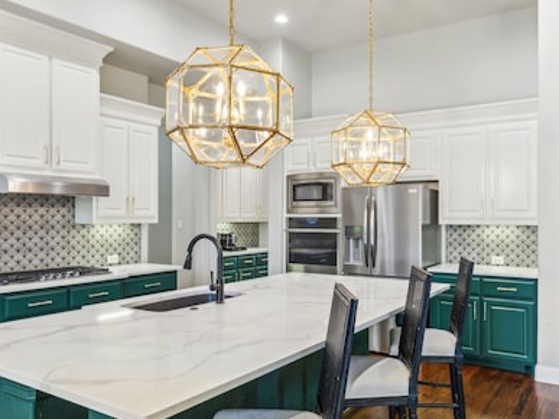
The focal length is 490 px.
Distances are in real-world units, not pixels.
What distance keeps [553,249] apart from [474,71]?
2.18 metres

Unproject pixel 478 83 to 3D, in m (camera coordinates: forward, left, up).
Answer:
(5.06, -2.10, 1.33)

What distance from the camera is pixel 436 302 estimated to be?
181 inches

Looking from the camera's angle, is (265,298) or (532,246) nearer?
(265,298)

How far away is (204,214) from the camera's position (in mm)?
5707

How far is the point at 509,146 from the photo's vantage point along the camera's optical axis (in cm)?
446

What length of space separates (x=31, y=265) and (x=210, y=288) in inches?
83.8

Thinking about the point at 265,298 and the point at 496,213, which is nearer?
the point at 265,298

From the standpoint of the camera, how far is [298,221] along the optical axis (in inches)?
223

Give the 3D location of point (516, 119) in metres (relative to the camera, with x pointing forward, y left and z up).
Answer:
(4.42, -2.20, 0.84)

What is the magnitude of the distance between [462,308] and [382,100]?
3.38m

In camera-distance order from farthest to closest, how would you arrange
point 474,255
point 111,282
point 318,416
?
point 474,255, point 111,282, point 318,416

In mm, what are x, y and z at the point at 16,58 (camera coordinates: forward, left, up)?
(3848, 1920, 1106)

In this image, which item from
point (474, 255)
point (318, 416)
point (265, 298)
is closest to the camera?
point (318, 416)

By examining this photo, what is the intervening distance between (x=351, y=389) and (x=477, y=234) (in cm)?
331

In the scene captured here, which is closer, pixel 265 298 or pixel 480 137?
pixel 265 298

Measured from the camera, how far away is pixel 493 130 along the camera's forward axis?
454 centimetres

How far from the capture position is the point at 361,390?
2.22 meters

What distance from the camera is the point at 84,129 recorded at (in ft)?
14.1

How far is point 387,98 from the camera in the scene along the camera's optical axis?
5668 mm

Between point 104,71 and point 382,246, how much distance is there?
10.6 feet

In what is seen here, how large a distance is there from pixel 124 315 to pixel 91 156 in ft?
7.50

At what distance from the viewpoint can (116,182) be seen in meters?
4.69
